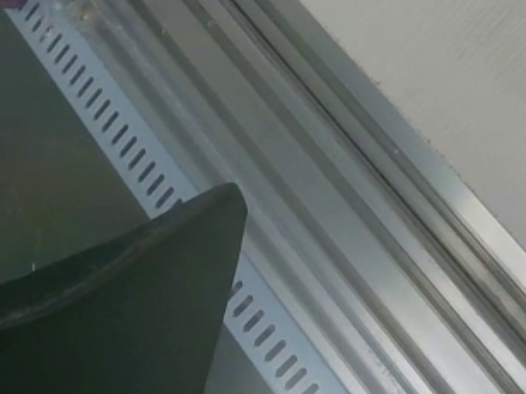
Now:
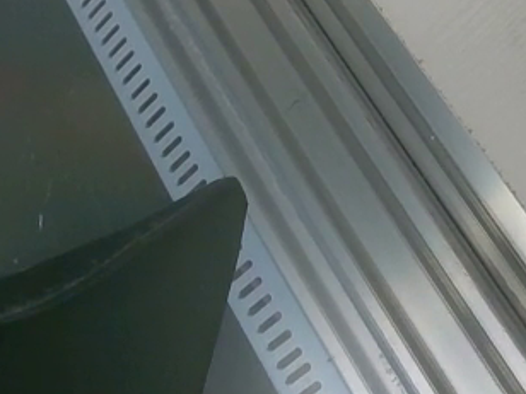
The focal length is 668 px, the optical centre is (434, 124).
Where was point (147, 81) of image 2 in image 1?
[126, 126]
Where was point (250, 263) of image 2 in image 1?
[241, 283]
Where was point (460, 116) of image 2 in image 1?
[418, 129]
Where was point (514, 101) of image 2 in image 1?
[465, 110]
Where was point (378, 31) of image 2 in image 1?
[337, 60]
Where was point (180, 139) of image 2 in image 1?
[162, 176]
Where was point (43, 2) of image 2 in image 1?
[15, 62]
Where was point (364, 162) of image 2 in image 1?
[337, 179]
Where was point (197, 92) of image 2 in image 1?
[174, 132]
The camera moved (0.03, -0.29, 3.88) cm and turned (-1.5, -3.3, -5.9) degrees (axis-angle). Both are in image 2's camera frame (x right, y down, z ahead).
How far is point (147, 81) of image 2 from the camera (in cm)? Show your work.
Match in image 1: (126, 126)
Lens distortion: small
Corrected for the turn = (126, 126) rotated by (1.5, 3.3, 5.9) degrees = (173, 80)
Shift in x = 173 − 147 = 26 px
Pixels from centre = 173 − 434 = -261 px
Depth = (focal length × move right − pixels from centre × move ahead) ÷ shift = (668 × 0.03 − (-261) × 3.88) ÷ 26 = (20.04 − (-1012.68)) ÷ 26 = 1032.72 ÷ 26 = 39.7 cm
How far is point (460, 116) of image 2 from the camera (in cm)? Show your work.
Match in image 1: (418, 129)
Lens distortion: small
Corrected for the turn = (418, 129) rotated by (1.5, 3.3, 5.9) degrees = (457, 112)
Shift in y = 112 − 116 = -4 px, too small to triangulate
Estimated depth ≈ 32.9 cm
